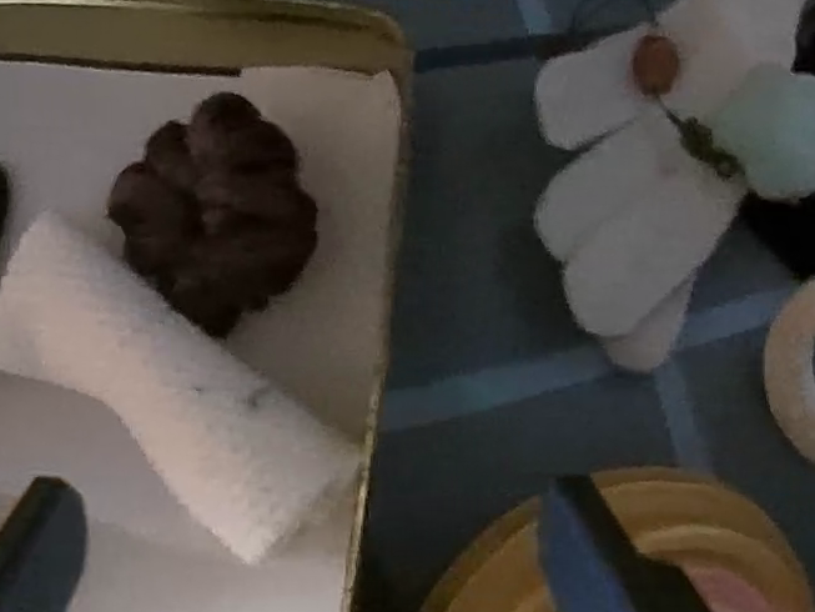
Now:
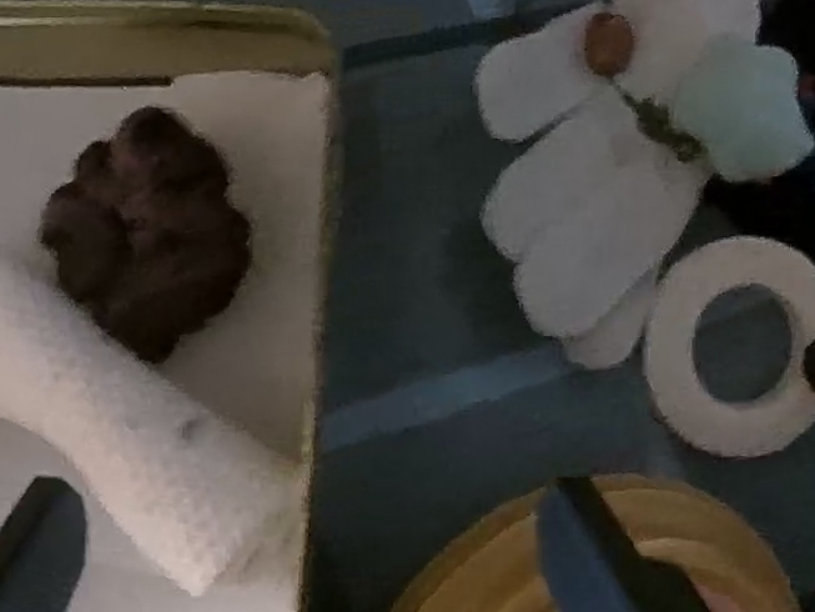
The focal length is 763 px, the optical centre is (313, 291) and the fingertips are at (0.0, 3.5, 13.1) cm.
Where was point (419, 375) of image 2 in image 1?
[475, 364]
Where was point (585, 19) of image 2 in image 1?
[635, 40]
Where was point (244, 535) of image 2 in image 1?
[301, 505]
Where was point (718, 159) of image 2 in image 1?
[754, 178]
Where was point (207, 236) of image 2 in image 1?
[277, 219]
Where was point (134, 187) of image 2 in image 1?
[208, 169]
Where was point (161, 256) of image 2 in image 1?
[231, 236]
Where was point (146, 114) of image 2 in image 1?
[222, 99]
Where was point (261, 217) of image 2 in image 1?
[327, 205]
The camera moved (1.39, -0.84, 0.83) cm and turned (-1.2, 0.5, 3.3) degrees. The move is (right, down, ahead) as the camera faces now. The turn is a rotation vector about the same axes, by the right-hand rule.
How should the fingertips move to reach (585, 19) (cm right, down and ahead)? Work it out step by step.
In image 1: (635, 40)
Lens distortion: too large to triangulate
Depth ≈ 21.2 cm
Right of the camera ≈ 8.3 cm
Down from the camera ≈ -8.3 cm
From the fingertips = (right, down, depth) − fingertips = (8.3, -8.3, 21.2) − (0.0, 3.5, 13.1) = (8.3, -11.8, 8.1) cm
Would the fingertips close on that exact spot? no
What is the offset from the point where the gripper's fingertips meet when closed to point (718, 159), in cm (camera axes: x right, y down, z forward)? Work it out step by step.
In image 1: (754, 178)
Lens distortion: too large to triangulate
Depth ≈ 18.4 cm
Right of the camera ≈ 11.0 cm
Down from the camera ≈ -3.6 cm
From the fingertips = (right, down, depth) − fingertips = (11.0, -3.6, 18.4) − (0.0, 3.5, 13.1) = (11.0, -7.1, 5.3) cm
Would the fingertips close on that exact spot? no
